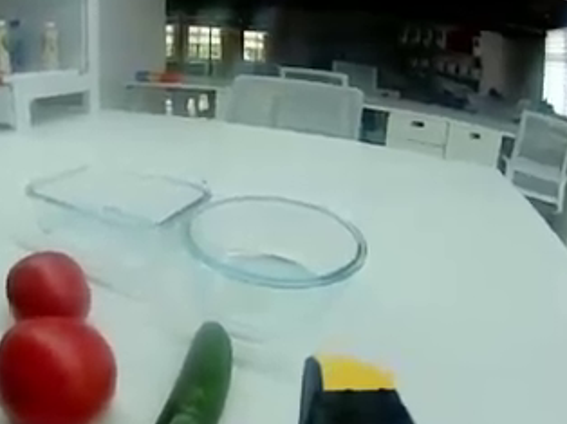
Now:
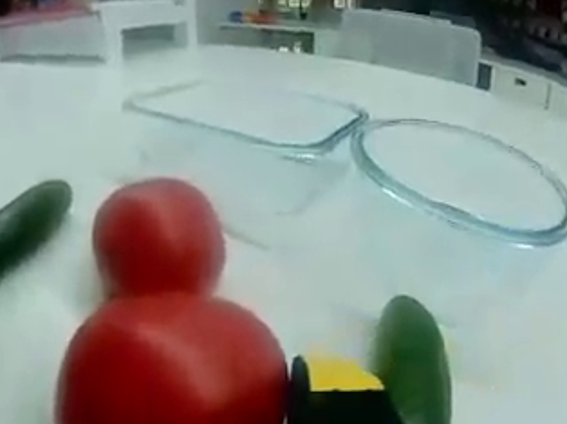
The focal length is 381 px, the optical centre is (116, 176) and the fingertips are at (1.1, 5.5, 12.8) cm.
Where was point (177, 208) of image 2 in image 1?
[59, 272]
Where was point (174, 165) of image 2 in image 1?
[60, 236]
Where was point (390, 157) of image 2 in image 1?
[215, 231]
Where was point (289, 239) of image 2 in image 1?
[139, 287]
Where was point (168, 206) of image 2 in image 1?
[54, 271]
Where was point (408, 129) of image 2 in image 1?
[241, 204]
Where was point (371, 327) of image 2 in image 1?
[187, 343]
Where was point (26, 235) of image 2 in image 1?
out of view
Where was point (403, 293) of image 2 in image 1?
[213, 319]
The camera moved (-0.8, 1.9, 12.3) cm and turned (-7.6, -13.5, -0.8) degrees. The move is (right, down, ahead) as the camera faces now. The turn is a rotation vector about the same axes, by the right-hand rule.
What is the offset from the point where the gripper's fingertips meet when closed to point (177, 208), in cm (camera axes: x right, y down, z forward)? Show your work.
Same point in image 1: (59, 272)
Lens distortion: too large to triangulate
Depth by eye ≈ 17.3 cm
Right of the camera = (x − centre x) × depth / focal length = (177 − 116) × 17.3 / 381 = 2.8 cm
Down from the camera = (y − centre y) × depth / focal length = (208 − 176) × 17.3 / 381 = 1.5 cm
Offset = (right, down, depth) − fingertips = (2.8, 1.5, 17.3) − (1.1, 5.5, 12.8) = (1.7, -4.0, 4.5) cm
Would closing now pinch that exact spot? no
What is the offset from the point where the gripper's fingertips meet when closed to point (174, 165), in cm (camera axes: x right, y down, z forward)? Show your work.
Same point in image 1: (60, 236)
Lens distortion: too large to triangulate
Depth by eye ≈ 32.4 cm
Right of the camera = (x − centre x) × depth / focal length = (174 − 116) × 32.4 / 381 = 4.9 cm
Down from the camera = (y − centre y) × depth / focal length = (165 − 176) × 32.4 / 381 = -0.9 cm
Offset = (right, down, depth) − fingertips = (4.9, -0.9, 32.4) − (1.1, 5.5, 12.8) = (3.8, -6.4, 19.6) cm
Would closing now pinch that exact spot? no
